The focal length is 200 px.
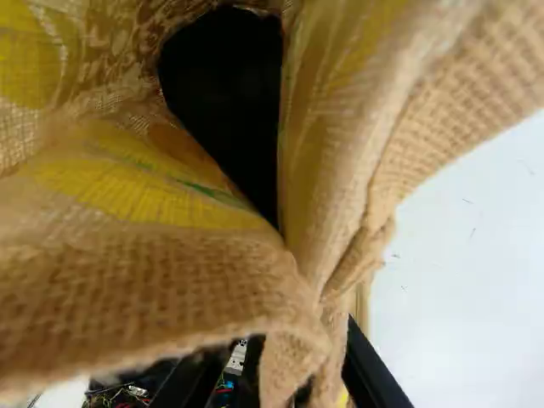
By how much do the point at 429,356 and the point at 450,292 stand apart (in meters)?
0.255

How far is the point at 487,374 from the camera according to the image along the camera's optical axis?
0.626m

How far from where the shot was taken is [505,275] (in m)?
0.438

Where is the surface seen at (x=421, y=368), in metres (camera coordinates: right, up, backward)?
(0.419, -0.464, -0.599)

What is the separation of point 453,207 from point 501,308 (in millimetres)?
362

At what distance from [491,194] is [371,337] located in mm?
423

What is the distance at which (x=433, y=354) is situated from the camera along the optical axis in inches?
22.37

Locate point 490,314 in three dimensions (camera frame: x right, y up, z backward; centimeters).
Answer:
(52.3, -25.1, -49.3)

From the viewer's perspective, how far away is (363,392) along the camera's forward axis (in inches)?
3.41

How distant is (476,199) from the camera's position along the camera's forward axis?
0.357m

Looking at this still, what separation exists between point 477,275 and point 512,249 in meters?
0.084

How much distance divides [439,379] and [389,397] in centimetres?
84.9

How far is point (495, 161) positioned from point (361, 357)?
0.420 meters

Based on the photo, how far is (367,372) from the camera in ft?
0.284

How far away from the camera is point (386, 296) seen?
46.5cm

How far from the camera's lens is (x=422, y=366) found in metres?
0.595

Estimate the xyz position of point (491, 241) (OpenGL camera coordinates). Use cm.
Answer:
(41.9, -5.7, -39.7)

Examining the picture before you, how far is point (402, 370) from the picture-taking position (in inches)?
23.62
